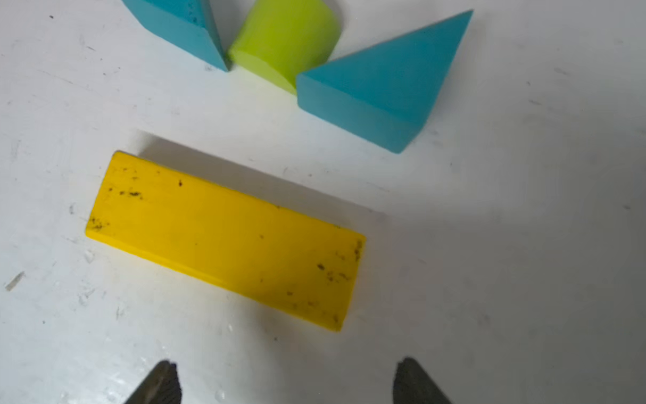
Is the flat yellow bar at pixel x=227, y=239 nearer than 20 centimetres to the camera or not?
yes
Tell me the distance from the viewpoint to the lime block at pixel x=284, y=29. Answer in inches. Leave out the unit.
4.8
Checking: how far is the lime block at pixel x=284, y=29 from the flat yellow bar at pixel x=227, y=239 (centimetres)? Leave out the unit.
7.0
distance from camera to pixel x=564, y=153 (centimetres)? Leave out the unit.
13.9
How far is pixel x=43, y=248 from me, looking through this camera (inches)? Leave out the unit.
5.0
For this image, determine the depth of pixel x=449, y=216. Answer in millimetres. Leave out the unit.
135
